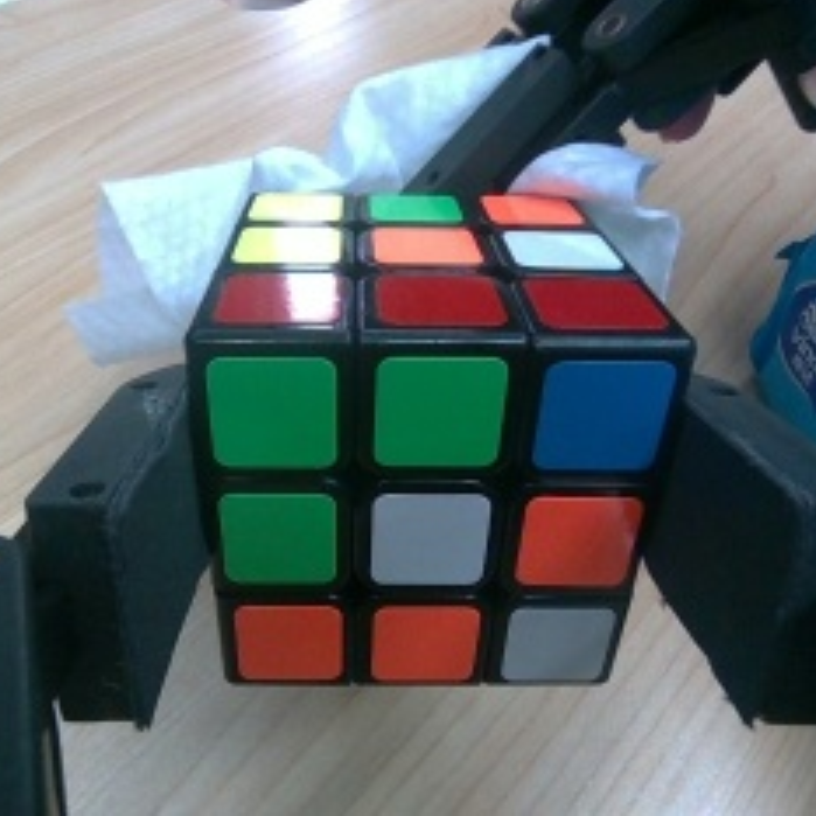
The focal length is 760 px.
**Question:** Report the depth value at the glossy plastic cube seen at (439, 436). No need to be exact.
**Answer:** 8 centimetres

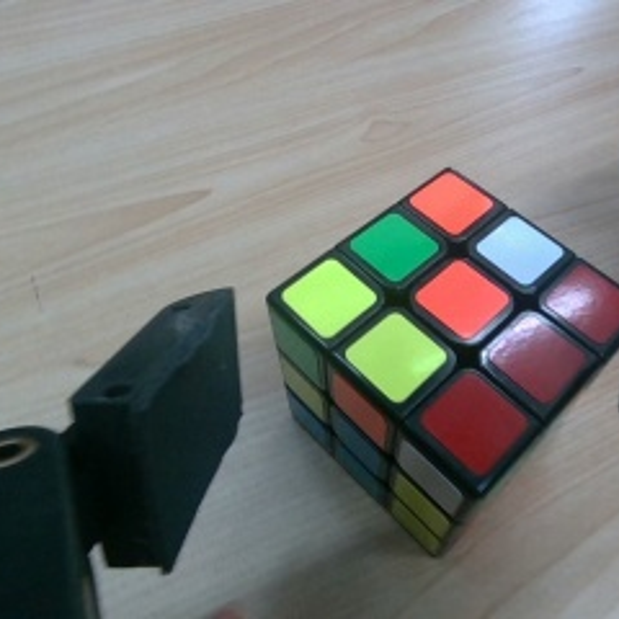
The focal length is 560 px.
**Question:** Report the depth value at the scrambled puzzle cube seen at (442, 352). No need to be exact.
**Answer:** 10 centimetres

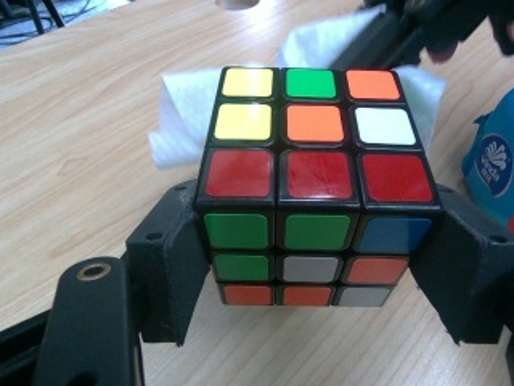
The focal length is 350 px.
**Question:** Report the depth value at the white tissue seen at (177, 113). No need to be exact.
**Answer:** 14 centimetres

